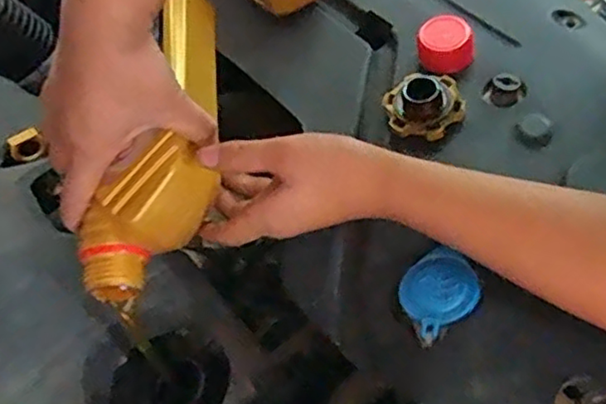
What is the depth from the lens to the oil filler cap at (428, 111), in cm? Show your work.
Opposite edges: (382, 106), (465, 106)
Physical size parallel to the image plane ~ 6.6 cm
Size in pixels = 465 - 382 = 83 px
Focal length ~ 630 px
Distance from the camera = focal length * physical size / size in pixels = 630 * 6.6 / 83 = 50.1 cm
